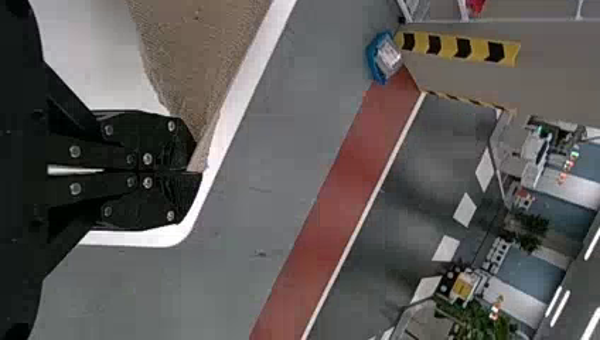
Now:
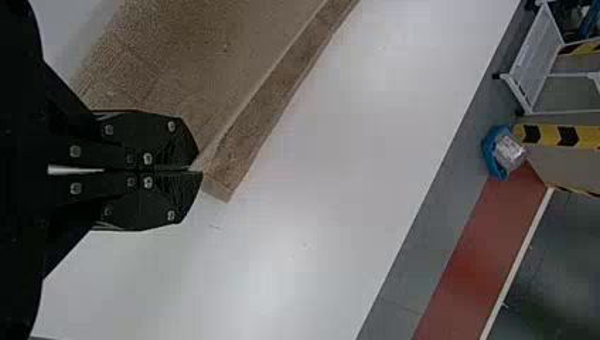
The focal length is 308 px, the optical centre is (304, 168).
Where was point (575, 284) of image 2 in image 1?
[434, 169]
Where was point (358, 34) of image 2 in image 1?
out of view
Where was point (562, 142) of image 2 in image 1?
[430, 50]
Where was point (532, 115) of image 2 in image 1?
[411, 23]
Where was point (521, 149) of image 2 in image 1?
[398, 55]
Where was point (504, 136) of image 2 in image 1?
[385, 43]
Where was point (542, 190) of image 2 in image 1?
[416, 94]
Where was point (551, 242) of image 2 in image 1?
[420, 138]
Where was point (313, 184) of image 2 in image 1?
[125, 83]
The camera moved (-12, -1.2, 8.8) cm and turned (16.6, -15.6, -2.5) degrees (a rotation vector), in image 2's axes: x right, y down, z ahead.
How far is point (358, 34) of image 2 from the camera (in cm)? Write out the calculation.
In image 1: out of view, so can't triangulate
Estimated depth ≈ 35.4 cm
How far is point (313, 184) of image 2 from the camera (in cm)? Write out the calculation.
In image 1: (125, 83)
Lens distortion: small
Corrected for the turn = (125, 83) rotated by (-16.6, 15.6, 2.5) degrees = (230, 174)
Shift in x = 230 - 313 = -83 px
Pixels from centre = 230 - 304 = -74 px
Depth = (focal length · move right - pixels from centre · move ahead) / shift = (308 · (-12) - (-74) · 8.8) / (-83) = (-3696 - (-651.2)) / (-83) = -3044.8 / (-83) = 36.7 cm
